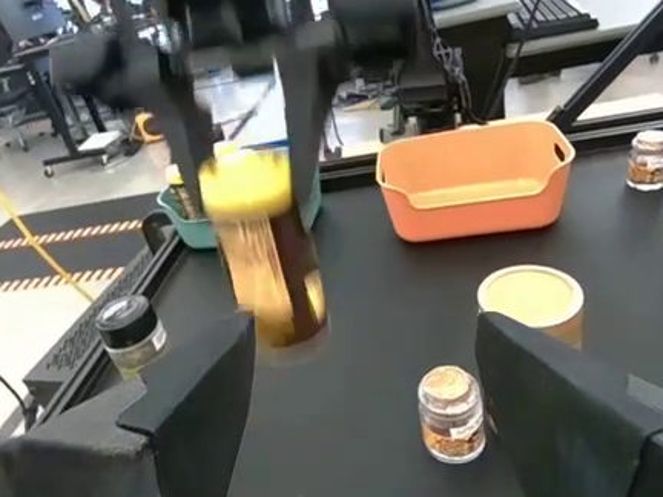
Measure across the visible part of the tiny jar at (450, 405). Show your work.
Real span ~ 6.4 cm
Endpoints: (446, 365), (456, 461)
Apparent span = sqrt((456 - 446)**2 + (461 - 365)**2) = 97 px
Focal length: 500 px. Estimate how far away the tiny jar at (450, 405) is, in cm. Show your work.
Distance = focal length * real span / apparent span = 500 * 6.4 / 97 = 33.0 cm
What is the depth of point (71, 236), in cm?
300.4
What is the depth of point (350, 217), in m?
0.669
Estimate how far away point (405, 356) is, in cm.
43.2
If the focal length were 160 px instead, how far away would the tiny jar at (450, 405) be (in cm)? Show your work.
Distance = focal length * real span / apparent span = 160 * 6.4 / 97 = 10.6 cm
